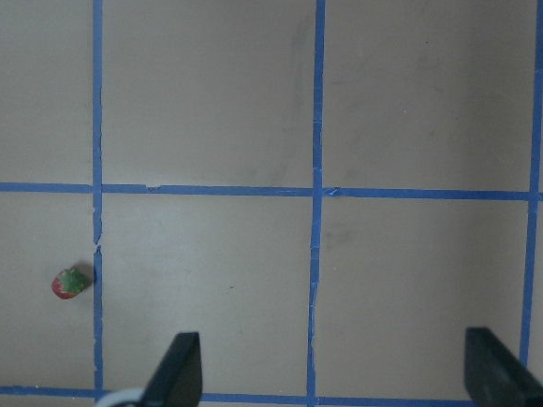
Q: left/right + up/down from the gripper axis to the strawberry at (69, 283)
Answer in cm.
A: The in-plane displacement from the gripper axis to the strawberry at (69, 283) amounts to 25.6 cm to the left and 7.8 cm down.
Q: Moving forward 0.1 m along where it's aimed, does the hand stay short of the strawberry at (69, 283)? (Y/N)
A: Y.
